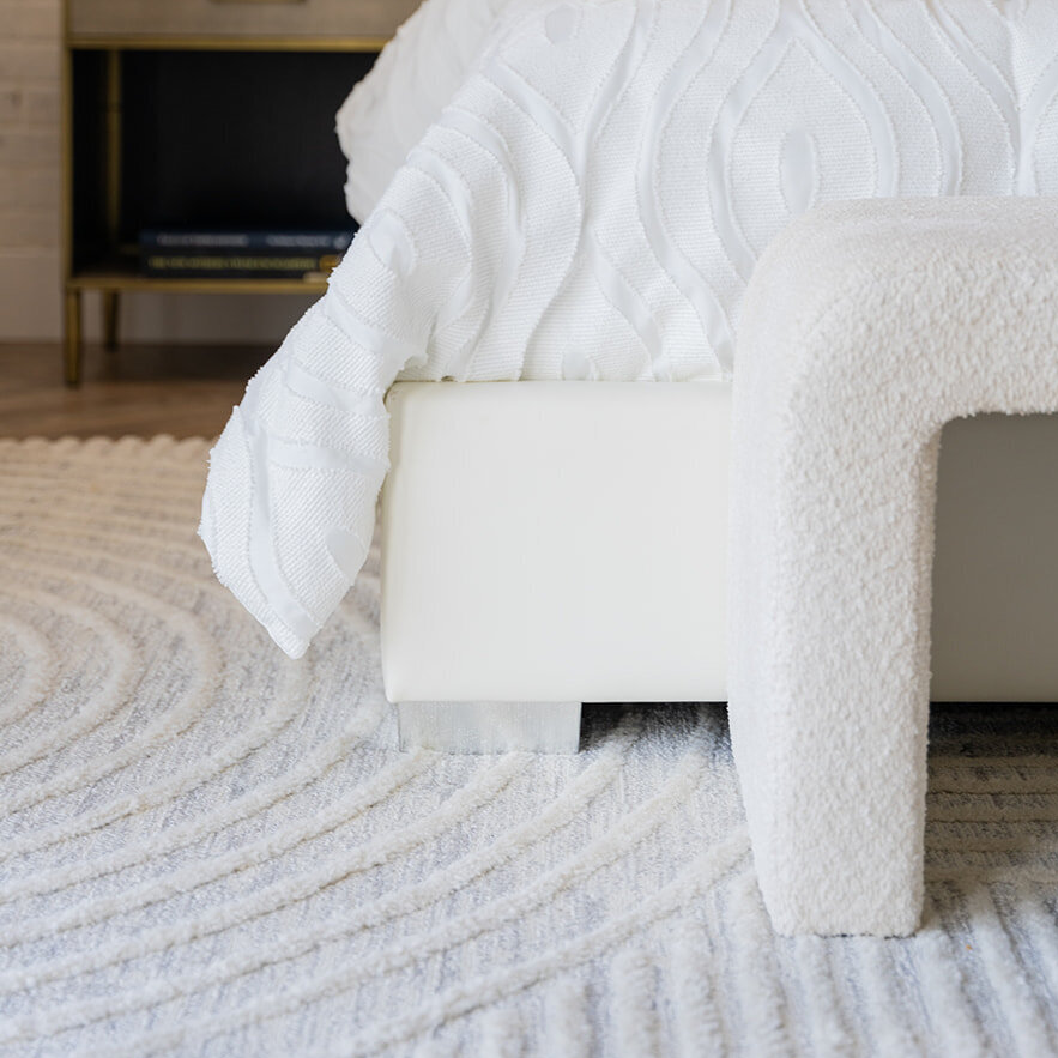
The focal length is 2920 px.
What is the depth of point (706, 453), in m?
2.761
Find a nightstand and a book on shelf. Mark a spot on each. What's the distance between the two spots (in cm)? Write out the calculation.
Nightstand: at (211, 100), depth ≈ 458.9 cm
Book on shelf: at (240, 253), depth ≈ 425.2 cm
Gap in the image plane ≈ 24.5 cm
Depth gap = 458.9 - 425.2 = 33.7 cm
Straight-line distance = sqrt(gap in the image plane^2 + depth gap^2) = sqrt(24.5^2 + 33.7^2) = 41.7 cm
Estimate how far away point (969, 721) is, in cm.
289.2
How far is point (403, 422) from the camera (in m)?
2.757
